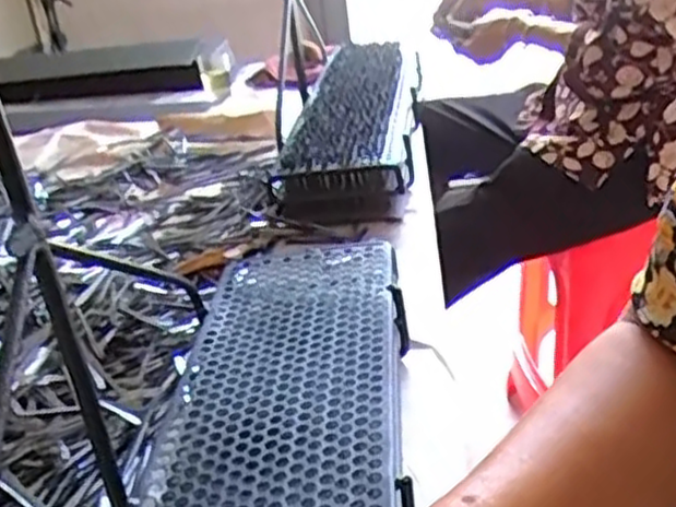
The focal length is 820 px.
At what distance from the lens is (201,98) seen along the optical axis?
60.11 inches

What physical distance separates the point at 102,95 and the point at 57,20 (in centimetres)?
79.6

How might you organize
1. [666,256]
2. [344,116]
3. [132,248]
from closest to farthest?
[666,256]
[132,248]
[344,116]

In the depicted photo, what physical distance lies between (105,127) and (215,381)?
93.4 cm

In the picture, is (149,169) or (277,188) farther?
(149,169)

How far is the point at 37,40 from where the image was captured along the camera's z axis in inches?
97.05

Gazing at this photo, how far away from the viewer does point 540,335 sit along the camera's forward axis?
5.268 feet

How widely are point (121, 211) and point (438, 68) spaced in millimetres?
624

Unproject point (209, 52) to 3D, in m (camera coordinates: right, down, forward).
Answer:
(-0.257, -0.401, 1.659)

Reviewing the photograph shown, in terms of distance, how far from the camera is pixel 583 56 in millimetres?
1065

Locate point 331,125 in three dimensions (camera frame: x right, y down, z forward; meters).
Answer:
(-0.008, -0.159, 1.018)

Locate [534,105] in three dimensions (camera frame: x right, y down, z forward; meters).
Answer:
(0.340, -0.256, 1.404)

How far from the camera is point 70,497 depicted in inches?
21.53

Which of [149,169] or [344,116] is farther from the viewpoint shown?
[149,169]

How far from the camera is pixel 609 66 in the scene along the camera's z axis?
1041 millimetres

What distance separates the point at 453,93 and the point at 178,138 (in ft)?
1.59

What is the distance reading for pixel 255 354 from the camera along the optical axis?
579 mm

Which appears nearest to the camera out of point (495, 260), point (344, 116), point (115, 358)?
point (115, 358)

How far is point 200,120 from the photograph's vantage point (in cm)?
140.0

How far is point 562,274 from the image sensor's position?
1267 millimetres

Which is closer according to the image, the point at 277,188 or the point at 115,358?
the point at 115,358

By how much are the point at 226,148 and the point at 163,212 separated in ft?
0.77

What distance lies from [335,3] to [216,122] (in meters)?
1.51
